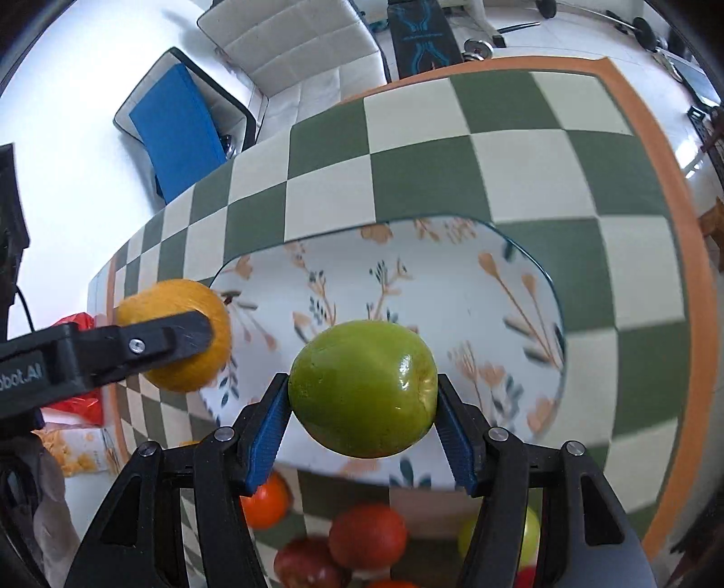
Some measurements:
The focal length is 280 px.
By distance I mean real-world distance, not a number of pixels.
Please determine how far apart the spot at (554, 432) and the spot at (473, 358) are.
Looks like 7.8 centimetres.

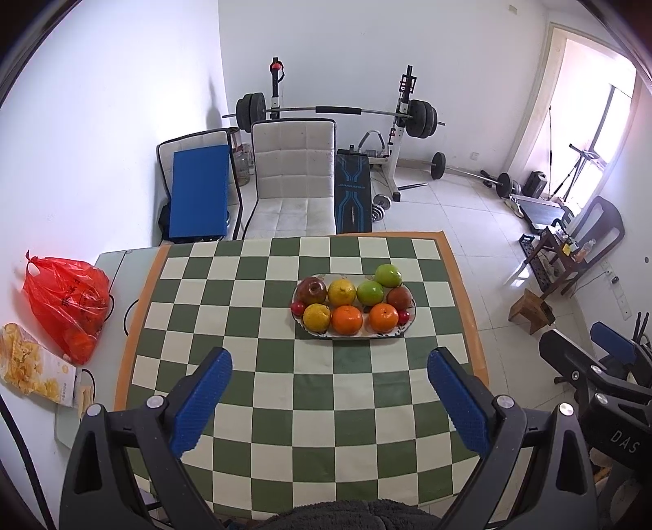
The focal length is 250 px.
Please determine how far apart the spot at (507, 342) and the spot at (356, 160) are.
Looks like 178.2 centimetres.

